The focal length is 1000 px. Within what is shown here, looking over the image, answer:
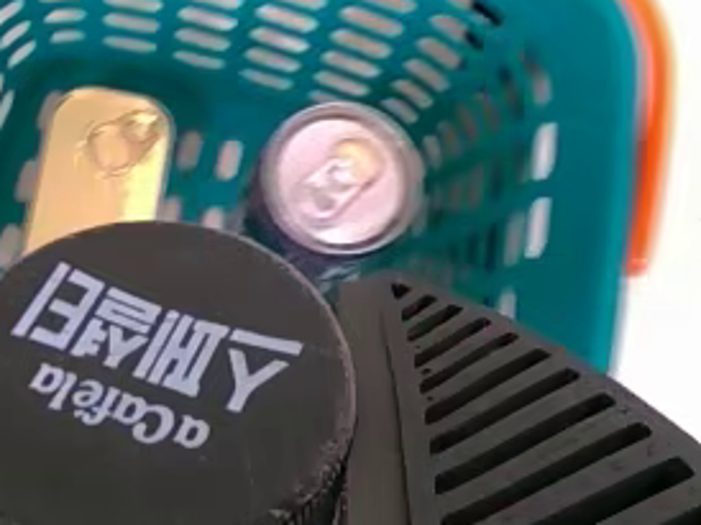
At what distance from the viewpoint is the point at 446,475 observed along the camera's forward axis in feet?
0.300

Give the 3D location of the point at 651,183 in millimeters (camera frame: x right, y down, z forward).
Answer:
(91, -25, 316)

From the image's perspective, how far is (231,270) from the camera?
106 mm

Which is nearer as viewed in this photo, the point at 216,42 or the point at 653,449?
the point at 653,449

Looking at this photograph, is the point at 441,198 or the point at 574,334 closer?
the point at 574,334

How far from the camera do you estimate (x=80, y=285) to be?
0.338 ft

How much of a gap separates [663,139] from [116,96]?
0.779ft

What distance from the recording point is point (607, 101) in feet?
1.087

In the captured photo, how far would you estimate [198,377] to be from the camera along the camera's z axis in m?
0.096

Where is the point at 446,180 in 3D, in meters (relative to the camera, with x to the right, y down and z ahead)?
(0.041, -0.036, 0.445)

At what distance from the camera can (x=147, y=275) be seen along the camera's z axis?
105mm

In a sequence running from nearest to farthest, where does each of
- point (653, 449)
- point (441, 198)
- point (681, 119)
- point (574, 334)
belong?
point (653, 449) → point (574, 334) → point (681, 119) → point (441, 198)

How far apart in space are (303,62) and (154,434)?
1.265 ft

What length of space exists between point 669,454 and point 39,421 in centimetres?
5.6

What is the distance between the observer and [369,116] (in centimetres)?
35.4

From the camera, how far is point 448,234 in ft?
1.403

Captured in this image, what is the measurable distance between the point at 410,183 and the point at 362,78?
0.122m

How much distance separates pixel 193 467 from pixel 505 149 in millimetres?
320

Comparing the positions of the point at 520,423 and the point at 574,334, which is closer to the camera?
the point at 520,423

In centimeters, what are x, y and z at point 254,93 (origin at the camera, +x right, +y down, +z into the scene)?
(-4.8, -8.4, 49.2)

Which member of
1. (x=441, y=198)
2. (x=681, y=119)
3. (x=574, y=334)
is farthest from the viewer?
(x=441, y=198)

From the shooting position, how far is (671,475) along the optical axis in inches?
3.61
